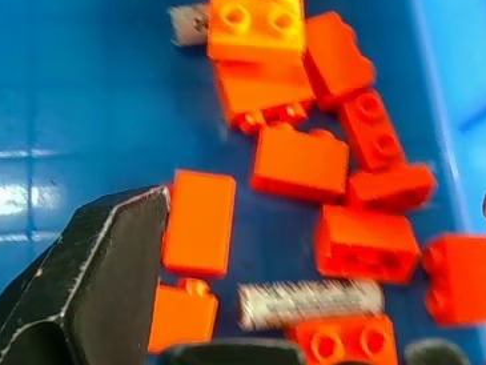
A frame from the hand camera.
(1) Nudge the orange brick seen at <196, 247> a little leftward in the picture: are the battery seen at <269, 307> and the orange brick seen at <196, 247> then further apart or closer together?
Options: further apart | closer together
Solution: further apart
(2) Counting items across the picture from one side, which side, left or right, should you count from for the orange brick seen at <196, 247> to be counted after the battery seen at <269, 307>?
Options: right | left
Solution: right
